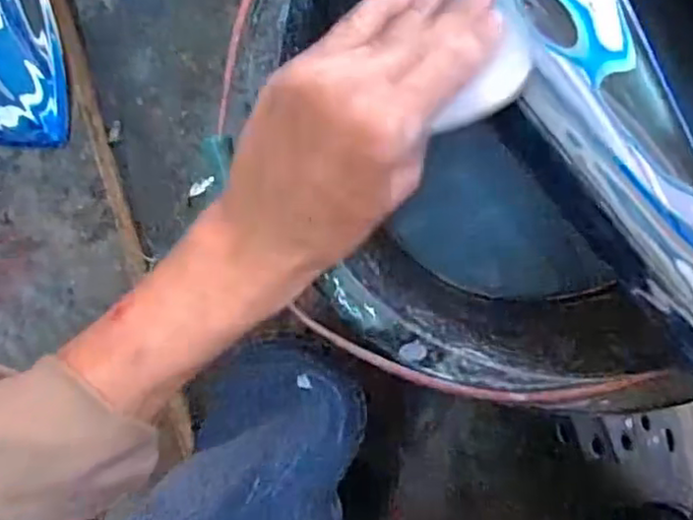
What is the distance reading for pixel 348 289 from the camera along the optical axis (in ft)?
1.12

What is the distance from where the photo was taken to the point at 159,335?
290mm

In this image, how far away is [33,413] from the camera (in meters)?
0.29

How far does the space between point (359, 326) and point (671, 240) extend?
0.494ft

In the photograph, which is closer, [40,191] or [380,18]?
[380,18]

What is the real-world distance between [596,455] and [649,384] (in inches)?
7.87

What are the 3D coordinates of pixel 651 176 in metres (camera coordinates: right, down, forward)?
(0.129, -0.036, 0.277)

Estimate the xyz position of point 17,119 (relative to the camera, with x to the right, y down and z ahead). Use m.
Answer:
(-0.305, -0.131, 0.584)

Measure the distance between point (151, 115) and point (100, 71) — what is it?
0.06 m

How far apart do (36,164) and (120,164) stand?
3.09 inches

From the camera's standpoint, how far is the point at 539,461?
0.62 m

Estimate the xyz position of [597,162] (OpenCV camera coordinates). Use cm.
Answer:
(10.9, -4.3, 28.4)

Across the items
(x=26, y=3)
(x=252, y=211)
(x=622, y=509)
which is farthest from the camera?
(x=26, y=3)

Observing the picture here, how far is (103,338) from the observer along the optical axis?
0.968 feet

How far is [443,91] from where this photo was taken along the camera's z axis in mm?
261

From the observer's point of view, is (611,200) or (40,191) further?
(40,191)

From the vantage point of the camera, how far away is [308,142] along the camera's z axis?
257 mm

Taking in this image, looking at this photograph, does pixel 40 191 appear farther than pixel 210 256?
Yes

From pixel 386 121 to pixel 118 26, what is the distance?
0.47m

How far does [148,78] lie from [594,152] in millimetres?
465

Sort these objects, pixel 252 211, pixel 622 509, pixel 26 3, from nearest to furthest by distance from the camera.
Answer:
pixel 252 211 → pixel 622 509 → pixel 26 3

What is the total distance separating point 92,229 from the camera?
23.21 inches

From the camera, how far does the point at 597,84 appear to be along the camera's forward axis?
0.28 metres
